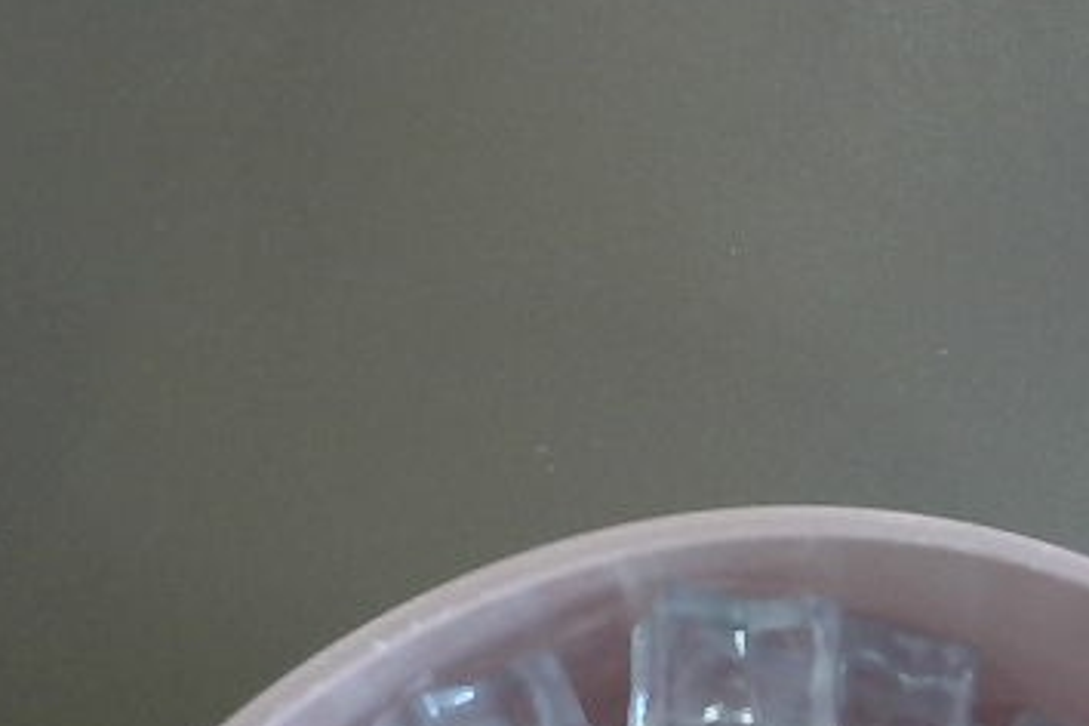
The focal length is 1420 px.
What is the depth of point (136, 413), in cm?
25.1
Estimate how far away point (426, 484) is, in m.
0.26
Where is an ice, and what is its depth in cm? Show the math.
Pixel: (727, 672)
Edge pixels: (633, 690), (833, 699)
Size in the image = sqrt((833 - 633)**2 + (699 - 690)**2) = 200 px
Actual size ~ 2.6 cm
Distance = focal length * actual size / size in the image = 1420 * 2.6 / 200 = 18.5 cm
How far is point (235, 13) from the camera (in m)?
0.27
